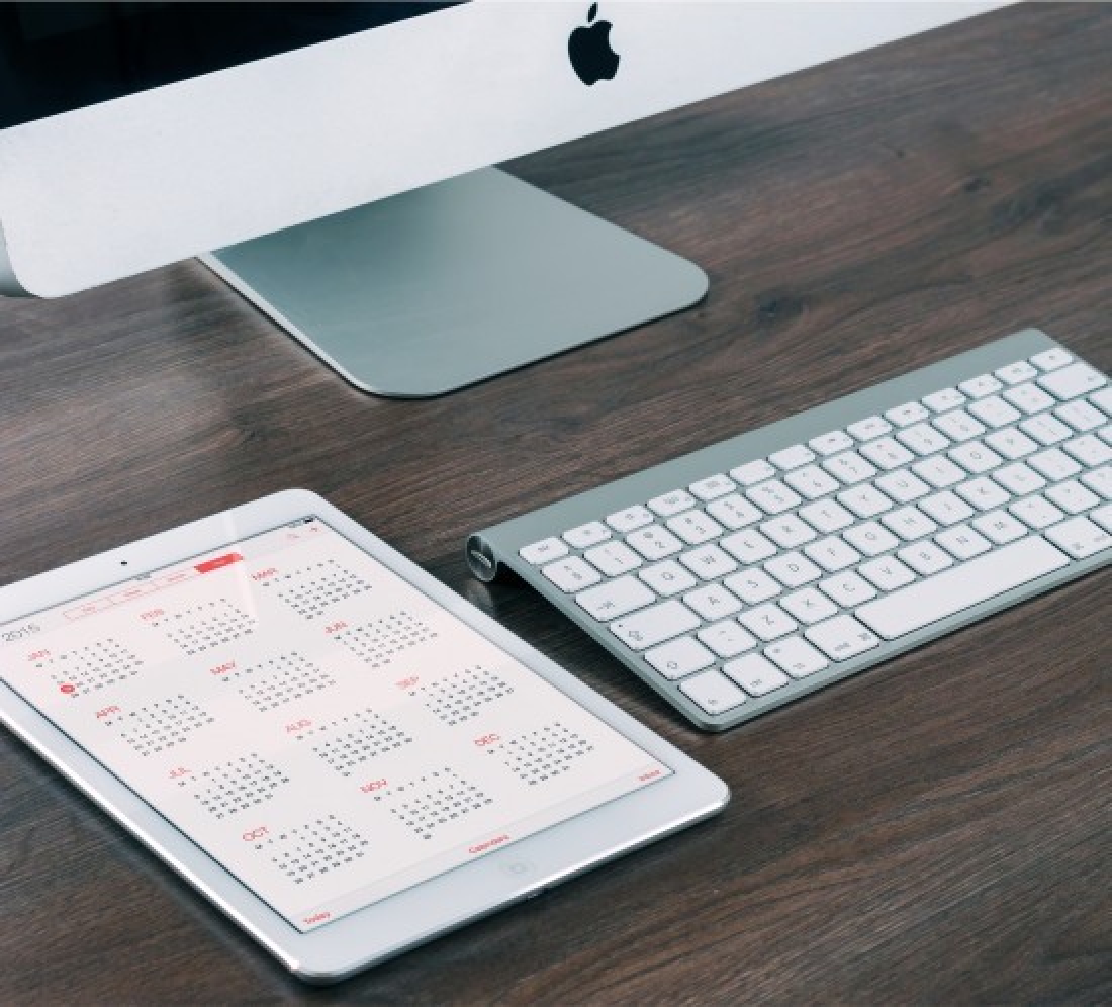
physical length of the monitor stand ... 22 centimeters
larger camera distance the monitor stand or the spacebar key @ (961, 587) ... the monitor stand
spatial distance the spacebar key @ (961, 587) to the monitor stand @ (453, 282) ... 32 centimeters
